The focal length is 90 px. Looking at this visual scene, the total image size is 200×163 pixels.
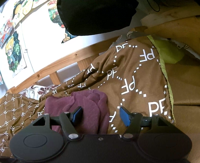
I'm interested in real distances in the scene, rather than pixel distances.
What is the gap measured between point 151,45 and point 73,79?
22.6cm

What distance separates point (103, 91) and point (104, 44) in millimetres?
311

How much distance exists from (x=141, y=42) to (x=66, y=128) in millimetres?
206

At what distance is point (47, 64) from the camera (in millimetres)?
529

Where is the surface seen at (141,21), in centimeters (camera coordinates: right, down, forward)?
(21.9, -34.8, 38.2)

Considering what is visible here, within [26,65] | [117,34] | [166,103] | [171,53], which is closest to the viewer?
[166,103]

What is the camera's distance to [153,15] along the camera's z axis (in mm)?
254

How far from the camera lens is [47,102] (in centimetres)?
21.4

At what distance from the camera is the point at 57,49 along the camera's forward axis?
0.497 meters

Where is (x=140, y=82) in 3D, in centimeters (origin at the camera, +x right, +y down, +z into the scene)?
(6.5, -0.6, 14.3)

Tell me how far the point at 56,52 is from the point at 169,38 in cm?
57.5

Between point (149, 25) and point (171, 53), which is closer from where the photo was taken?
point (171, 53)

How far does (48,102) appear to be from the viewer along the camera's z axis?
0.690 feet

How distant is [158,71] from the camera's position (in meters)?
0.137

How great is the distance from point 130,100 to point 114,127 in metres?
0.047

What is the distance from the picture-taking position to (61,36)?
1.538 ft

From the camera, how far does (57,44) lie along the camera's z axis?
0.485m

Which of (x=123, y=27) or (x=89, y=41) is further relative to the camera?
(x=89, y=41)

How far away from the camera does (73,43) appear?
1.587ft

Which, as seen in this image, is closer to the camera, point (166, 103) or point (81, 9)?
point (166, 103)

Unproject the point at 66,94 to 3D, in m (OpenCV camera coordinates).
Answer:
(-0.116, 0.027, 0.294)

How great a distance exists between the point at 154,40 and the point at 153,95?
5.82 inches

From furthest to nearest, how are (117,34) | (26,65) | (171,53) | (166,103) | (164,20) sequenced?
(26,65)
(117,34)
(164,20)
(171,53)
(166,103)
